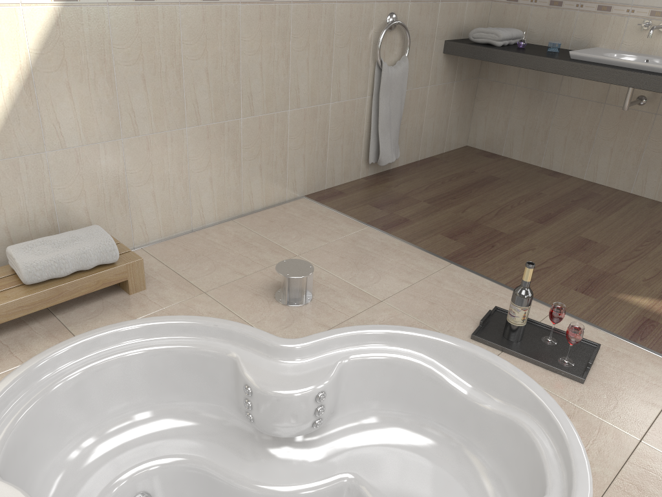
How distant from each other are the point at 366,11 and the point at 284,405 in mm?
2172

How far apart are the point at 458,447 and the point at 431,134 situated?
2408mm

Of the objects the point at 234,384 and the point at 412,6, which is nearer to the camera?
the point at 234,384

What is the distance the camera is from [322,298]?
2292 millimetres

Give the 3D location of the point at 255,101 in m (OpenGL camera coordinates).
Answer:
(-0.36, 0.71, -2.75)

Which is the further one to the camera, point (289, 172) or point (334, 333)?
point (289, 172)

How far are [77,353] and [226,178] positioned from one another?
117 centimetres

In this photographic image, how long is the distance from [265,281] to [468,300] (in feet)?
2.75

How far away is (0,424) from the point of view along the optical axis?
1664 mm

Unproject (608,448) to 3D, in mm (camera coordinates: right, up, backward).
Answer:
(800, -578, -1656)

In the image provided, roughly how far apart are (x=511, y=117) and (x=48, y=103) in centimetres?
303

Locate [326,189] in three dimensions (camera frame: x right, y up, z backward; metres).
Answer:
(-0.02, 0.34, -3.35)

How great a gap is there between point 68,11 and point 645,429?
235 cm

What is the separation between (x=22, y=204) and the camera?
2151mm

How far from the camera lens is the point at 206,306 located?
2.19 meters

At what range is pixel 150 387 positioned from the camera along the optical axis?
2.09m

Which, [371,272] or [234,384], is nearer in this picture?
[234,384]

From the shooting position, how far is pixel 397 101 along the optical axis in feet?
11.3

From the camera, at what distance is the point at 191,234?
273 cm

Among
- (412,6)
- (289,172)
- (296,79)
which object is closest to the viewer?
(296,79)

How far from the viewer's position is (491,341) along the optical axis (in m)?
2.06

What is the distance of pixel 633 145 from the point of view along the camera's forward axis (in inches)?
139

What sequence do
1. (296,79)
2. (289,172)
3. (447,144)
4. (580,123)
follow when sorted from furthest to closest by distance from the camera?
(447,144)
(580,123)
(289,172)
(296,79)
